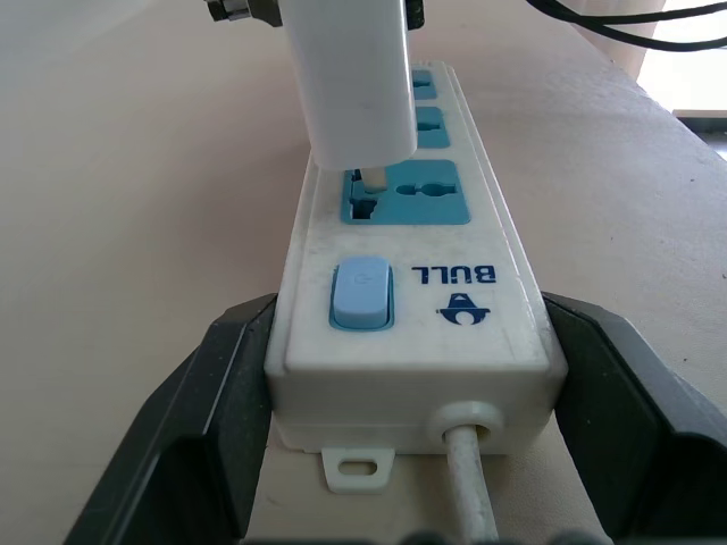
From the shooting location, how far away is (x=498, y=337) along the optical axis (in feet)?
0.275

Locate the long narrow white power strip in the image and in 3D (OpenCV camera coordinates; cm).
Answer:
(416,330), at (1.0, 1.1, 8.6)

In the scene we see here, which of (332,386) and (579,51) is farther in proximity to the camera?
(579,51)

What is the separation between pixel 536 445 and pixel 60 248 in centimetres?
16.6

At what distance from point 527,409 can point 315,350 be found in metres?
0.042

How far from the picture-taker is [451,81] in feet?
0.621

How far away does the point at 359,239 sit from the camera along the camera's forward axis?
10.7 cm

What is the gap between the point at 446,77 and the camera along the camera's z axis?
19.0 centimetres

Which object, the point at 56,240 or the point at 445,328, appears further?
the point at 56,240

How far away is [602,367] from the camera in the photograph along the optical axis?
7.2 cm

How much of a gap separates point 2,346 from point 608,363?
153 millimetres

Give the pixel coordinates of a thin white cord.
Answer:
[468,481]

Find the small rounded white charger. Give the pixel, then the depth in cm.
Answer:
[351, 78], 8.4 cm

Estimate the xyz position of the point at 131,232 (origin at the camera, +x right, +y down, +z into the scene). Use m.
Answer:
(-0.086, -0.016, 0.164)

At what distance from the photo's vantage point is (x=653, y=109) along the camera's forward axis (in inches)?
9.31

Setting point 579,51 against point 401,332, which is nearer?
point 401,332

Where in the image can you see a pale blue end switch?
[360, 294]

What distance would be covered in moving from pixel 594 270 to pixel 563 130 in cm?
10.5

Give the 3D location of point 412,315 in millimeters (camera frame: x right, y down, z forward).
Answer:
(10, 8, 89)

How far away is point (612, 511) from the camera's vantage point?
0.228ft

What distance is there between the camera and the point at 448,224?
110mm
